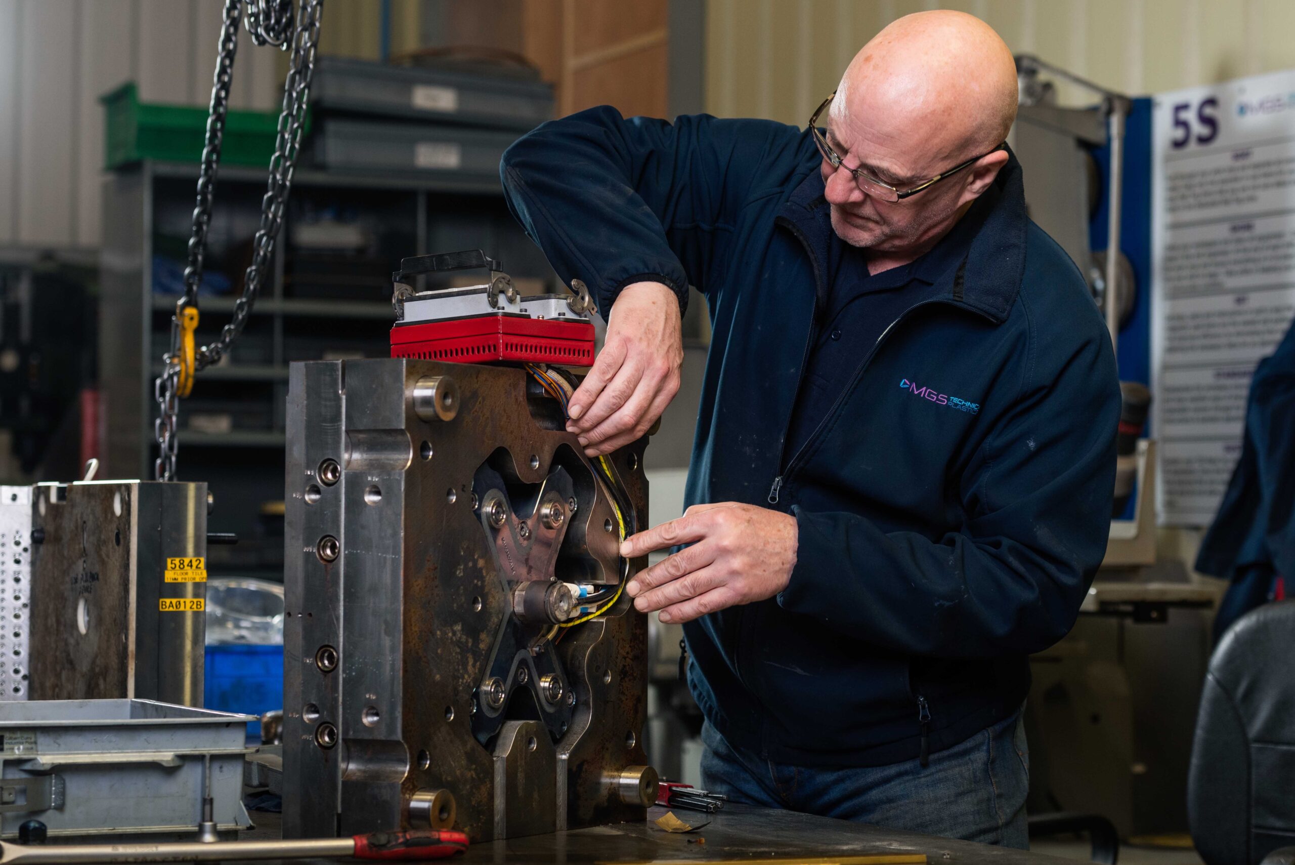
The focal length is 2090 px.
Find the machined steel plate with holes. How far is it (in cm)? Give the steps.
Position in the image: (451, 608)
Edge pixels: (408, 363), (493, 836)
Size in the image = √((493 − 408)² + (836 − 363)²) = 481 px
Real size ≈ 37.8 cm
Depth = focal length × real size / size in the image = 2090 × 37.8 / 481 = 164.2 cm
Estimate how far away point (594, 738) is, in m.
1.775
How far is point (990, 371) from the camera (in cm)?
190.1
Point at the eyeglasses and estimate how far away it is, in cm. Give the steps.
Position in the image: (868, 179)
Edge pixels: (813, 141), (951, 176)
Size in the image = √((951 − 813)² + (176 − 141)²) = 142 px
Real size ≈ 13.1 cm
Depth = focal length × real size / size in the image = 2090 × 13.1 / 142 = 192.8 cm
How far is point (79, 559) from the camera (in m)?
1.954
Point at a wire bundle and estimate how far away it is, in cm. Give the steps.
Position in the image: (609, 478)
Edge pixels: (554, 369), (619, 597)
Size in the image = √((619 − 554)² + (597 − 369)²) = 237 px
Real size ≈ 19.9 cm
Depth = focal length × real size / size in the image = 2090 × 19.9 / 237 = 175.5 cm
